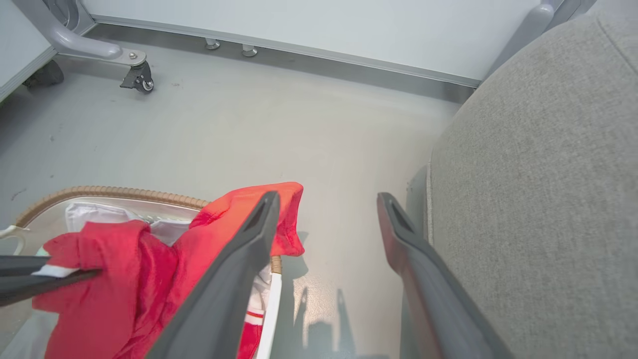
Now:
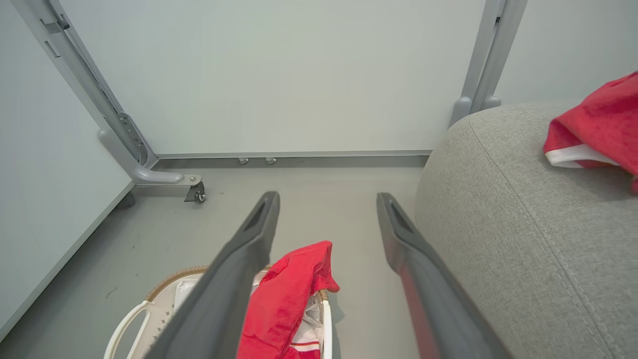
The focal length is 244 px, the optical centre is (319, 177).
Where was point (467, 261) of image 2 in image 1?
[539, 284]
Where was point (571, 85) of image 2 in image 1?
out of view
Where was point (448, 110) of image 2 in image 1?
[516, 22]
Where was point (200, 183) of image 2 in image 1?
[144, 65]
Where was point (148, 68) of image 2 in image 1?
out of view
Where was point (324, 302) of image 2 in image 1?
[273, 276]
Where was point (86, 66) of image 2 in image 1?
out of view
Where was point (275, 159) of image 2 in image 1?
[255, 50]
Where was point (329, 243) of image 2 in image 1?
[298, 187]
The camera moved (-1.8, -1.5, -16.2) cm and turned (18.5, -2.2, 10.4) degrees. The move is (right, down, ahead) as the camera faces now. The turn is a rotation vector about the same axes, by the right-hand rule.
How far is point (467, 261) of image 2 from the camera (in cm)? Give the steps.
Same point in image 1: (539, 284)
Lens distortion: too large to triangulate
Estimated depth ≈ 27.5 cm
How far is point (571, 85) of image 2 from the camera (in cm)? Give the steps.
Same point in image 1: out of view, so can't triangulate
Estimated depth ≈ 56.5 cm
